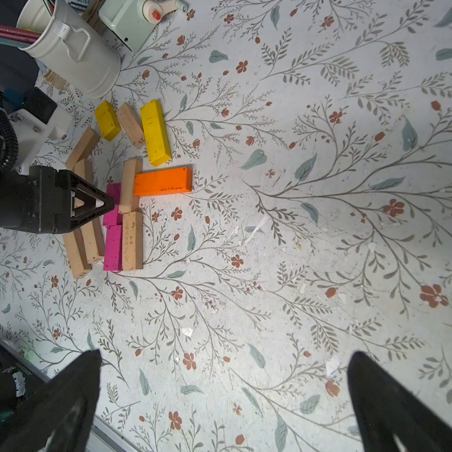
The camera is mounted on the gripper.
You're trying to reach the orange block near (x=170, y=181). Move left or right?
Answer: left
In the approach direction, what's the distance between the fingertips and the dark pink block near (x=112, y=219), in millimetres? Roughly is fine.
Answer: 269 millimetres
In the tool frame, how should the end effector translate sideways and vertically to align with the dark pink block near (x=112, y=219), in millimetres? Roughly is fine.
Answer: left: 167 millimetres, then down: 74 millimetres
